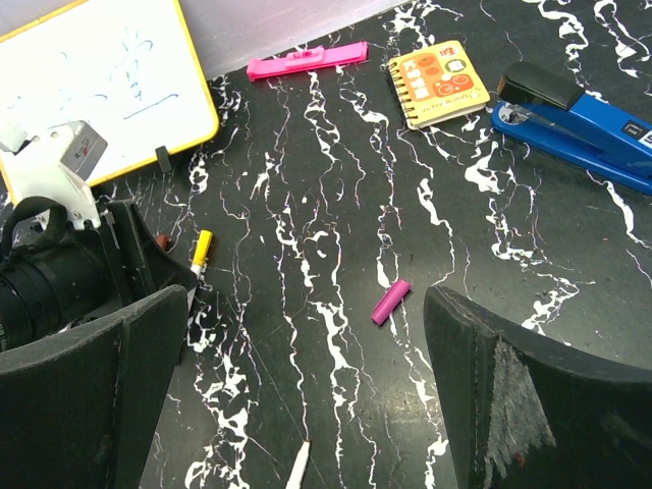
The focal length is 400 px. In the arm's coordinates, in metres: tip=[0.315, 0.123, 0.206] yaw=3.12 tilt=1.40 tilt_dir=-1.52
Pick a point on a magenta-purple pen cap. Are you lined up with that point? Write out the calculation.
Magenta-purple pen cap: pixel (399, 289)
Where the gripper would land, going straight down: (396, 383)
Error right in the image ≈ 0.011 m
Error up in the image ≈ 0.072 m
Image right, in the arm's axes = (cos(yaw), sin(yaw)) = (cos(3.12), sin(3.12)) = (-1.000, 0.022)
Image up, in the arm's axes = (-sin(yaw), cos(yaw)) = (-0.022, -1.000)
Move = error right × image right + error up × image up = 0.011 × (-1.000, 0.022) + 0.072 × (-0.022, -1.000) = (-0.013, -0.072) m
Goal = tip + move = (0.315, 0.123) + (-0.013, -0.072) = (0.302, 0.051) m
Distance to move = √((-0.013)² + (-0.072)²) = 0.073 m
Lined up (within 0.02 m)? 0.073 ≥ 0.02, so no
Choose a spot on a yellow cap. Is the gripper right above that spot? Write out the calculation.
Yellow cap: pixel (205, 236)
Where the gripper would land, going straight down: (396, 383)
Error right in the image ≈ -0.183 m
Error up in the image ≈ 0.157 m
Image right, in the arm's axes = (cos(yaw), sin(yaw)) = (cos(3.12), sin(3.12)) = (-1.000, 0.022)
Image up, in the arm's axes = (-sin(yaw), cos(yaw)) = (-0.022, -1.000)
Move = error right × image right + error up × image up = -0.183 × (-1.000, 0.022) + 0.157 × (-0.022, -1.000) = (0.180, -0.161) m
Goal = tip + move = (0.315, 0.123) + (0.180, -0.161) = (0.495, -0.038) m
Distance to move = √(0.180² + (-0.161)²) = 0.241 m
Lined up (within 0.02 m)? 0.241 ≥ 0.02, so no
